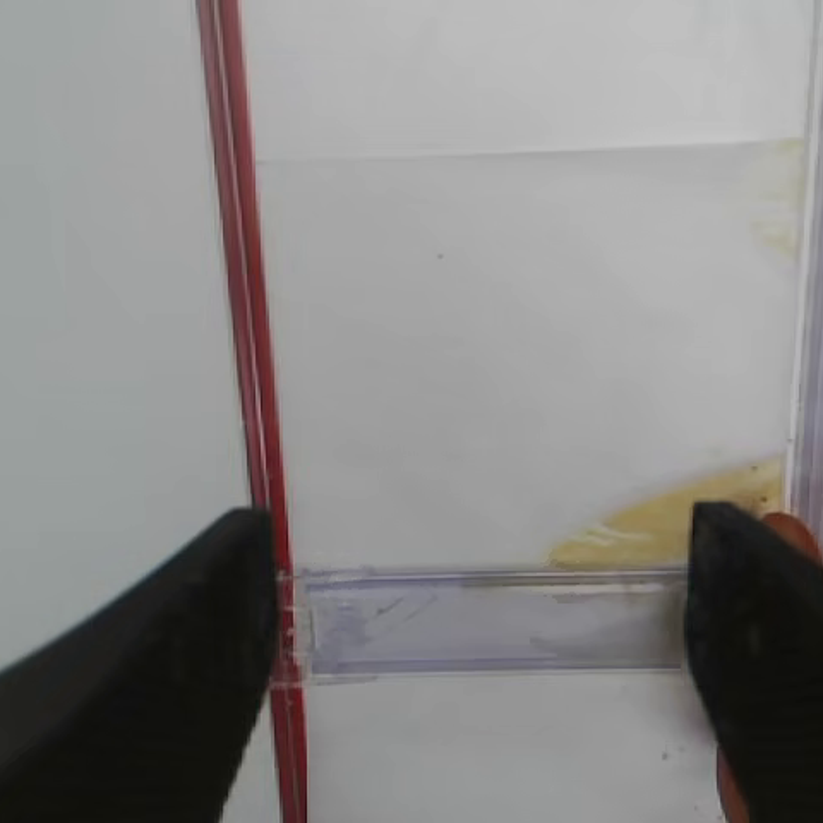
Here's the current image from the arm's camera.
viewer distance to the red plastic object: 24.2cm
